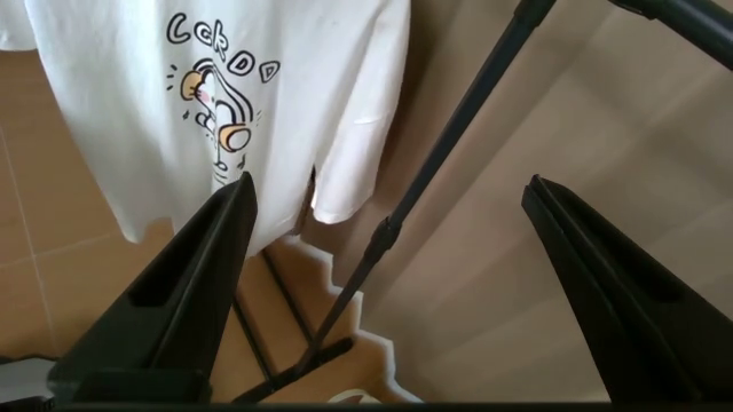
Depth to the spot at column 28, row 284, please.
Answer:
0.926 metres
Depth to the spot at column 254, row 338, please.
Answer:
1.059 metres
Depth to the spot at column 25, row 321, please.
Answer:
0.886 metres
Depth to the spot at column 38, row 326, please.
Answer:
0.889 metres
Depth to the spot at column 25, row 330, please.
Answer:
0.877 metres
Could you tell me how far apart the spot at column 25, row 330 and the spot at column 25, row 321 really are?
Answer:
0.023 metres
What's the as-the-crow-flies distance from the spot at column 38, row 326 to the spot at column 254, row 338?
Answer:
0.521 metres
